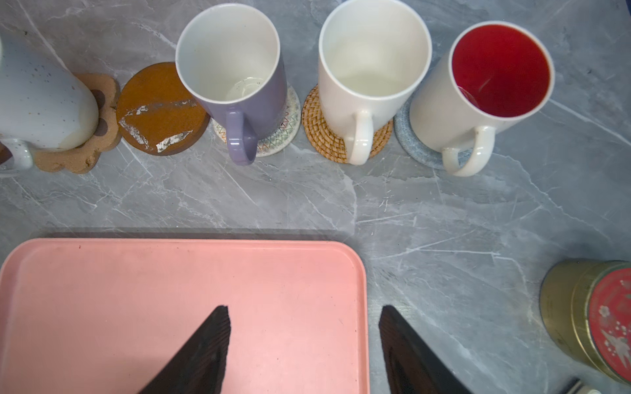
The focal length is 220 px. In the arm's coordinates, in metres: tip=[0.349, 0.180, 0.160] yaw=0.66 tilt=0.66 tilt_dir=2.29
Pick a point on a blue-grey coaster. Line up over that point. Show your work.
Blue-grey coaster: pixel (430, 158)
Spot straight below the gripper: (312, 268)
Error right in the picture ≈ 0.135 m
Error up in the picture ≈ 0.113 m
Picture right, in the arm's axes = (cos(yaw), sin(yaw)) = (cos(0.66), sin(0.66)) = (0.790, 0.613)
Picture up, in the arm's axes = (-sin(yaw), cos(yaw)) = (-0.613, 0.790)
Move = error right · picture right + error up · picture up = 0.135 · (0.790, 0.613) + 0.113 · (-0.613, 0.790) = (0.037, 0.172) m
New position = tip + move = (0.349, 0.180) + (0.037, 0.172) = (0.386, 0.352) m
Distance to move = √(0.037² + 0.172²) = 0.176 m
Already lined up (within 0.02 m)? 0.176 ≥ 0.02, so no
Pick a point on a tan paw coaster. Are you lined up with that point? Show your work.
Tan paw coaster: pixel (77, 159)
Spot straight below the gripper: (312, 268)
Error right in the picture ≈ -0.272 m
Error up in the picture ≈ 0.116 m
Picture right, in the arm's axes = (cos(yaw), sin(yaw)) = (cos(0.66), sin(0.66)) = (0.790, 0.613)
Picture up, in the arm's axes = (-sin(yaw), cos(yaw)) = (-0.613, 0.790)
Move = error right · picture right + error up · picture up = -0.272 · (0.790, 0.613) + 0.116 · (-0.613, 0.790) = (-0.286, -0.075) m
New position = tip + move = (0.349, 0.180) + (-0.286, -0.075) = (0.063, 0.105) m
Distance to move = √((-0.286)² + (-0.075)²) = 0.296 m
Lined up (within 0.02 m)? 0.296 ≥ 0.02, so no
